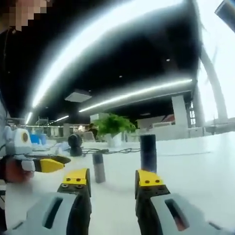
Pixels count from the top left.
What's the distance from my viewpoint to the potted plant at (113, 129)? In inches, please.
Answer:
Close to 36.3 inches.
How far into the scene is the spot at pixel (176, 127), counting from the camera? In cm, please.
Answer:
125.5 centimetres from the camera.
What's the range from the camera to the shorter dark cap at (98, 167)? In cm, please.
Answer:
Close to 24.2 centimetres.
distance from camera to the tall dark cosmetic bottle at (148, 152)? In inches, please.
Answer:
Depth: 7.4 inches.
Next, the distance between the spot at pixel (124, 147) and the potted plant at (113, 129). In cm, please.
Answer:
Looks like 19.0 centimetres.
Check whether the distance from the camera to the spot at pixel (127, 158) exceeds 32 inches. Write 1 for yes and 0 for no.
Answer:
0
